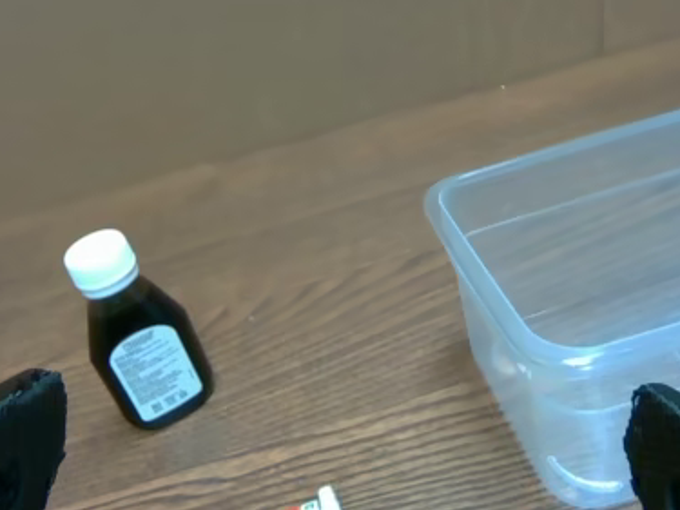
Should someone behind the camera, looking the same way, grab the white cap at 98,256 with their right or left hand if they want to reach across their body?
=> right
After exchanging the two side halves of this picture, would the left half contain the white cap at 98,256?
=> no
